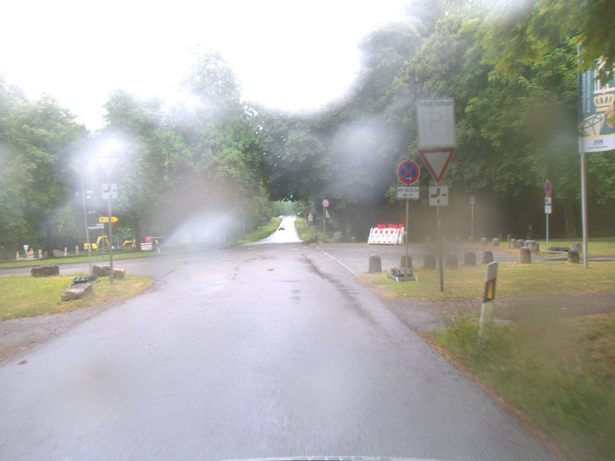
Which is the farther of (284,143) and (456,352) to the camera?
(284,143)

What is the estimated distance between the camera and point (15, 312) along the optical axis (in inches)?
517

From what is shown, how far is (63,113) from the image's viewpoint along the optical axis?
48.1 metres

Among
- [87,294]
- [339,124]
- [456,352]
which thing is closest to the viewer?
[456,352]

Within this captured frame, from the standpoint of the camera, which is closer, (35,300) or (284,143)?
(35,300)

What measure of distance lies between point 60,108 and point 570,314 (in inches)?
1832

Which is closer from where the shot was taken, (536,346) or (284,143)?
(536,346)

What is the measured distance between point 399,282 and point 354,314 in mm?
5089

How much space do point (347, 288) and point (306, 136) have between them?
36.0 metres

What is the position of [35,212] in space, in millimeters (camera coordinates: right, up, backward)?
(-21286, 1334, -48701)

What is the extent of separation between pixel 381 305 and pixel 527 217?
46.9 m

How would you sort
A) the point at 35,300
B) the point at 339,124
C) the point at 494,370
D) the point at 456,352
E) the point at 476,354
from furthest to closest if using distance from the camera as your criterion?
the point at 339,124, the point at 35,300, the point at 456,352, the point at 476,354, the point at 494,370

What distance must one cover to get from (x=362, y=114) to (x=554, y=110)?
56.5ft

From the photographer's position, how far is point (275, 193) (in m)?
57.0

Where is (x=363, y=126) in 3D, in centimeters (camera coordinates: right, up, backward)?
(451, 806, -5039)

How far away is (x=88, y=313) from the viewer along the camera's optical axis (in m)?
12.5

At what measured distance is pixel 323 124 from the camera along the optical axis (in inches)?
1977

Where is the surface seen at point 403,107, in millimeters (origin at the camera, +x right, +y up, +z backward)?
(7365, 9058, -47767)

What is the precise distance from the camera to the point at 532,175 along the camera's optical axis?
43.0m

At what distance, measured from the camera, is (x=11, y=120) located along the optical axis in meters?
43.7

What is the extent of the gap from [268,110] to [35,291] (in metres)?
35.6

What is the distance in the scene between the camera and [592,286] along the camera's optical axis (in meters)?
13.4

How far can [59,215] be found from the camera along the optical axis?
4950 centimetres
